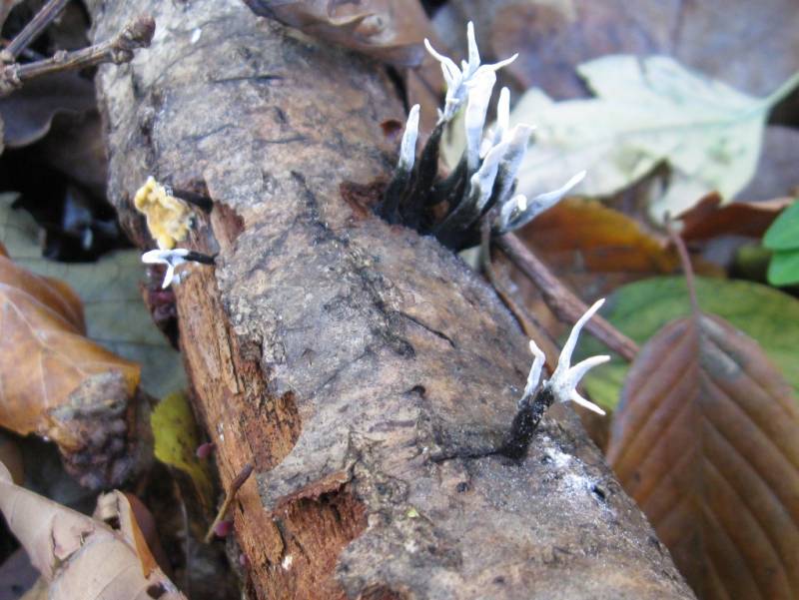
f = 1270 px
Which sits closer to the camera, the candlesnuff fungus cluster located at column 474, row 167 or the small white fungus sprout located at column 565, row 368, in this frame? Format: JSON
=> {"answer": "small white fungus sprout"}
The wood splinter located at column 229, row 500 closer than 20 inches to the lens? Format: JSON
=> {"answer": true}
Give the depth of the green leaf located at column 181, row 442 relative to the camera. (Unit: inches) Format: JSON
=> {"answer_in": 9.0}
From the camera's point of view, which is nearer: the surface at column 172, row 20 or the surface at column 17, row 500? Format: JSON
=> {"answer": "surface at column 17, row 500"}
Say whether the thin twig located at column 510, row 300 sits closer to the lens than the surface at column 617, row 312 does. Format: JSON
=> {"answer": true}
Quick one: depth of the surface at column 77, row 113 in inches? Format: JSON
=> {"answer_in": 11.0}
